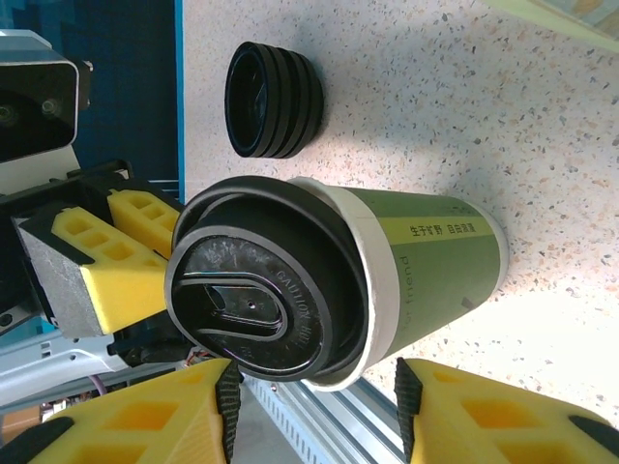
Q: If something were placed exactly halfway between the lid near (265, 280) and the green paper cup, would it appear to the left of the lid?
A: no
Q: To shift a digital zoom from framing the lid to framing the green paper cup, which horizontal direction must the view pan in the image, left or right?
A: right
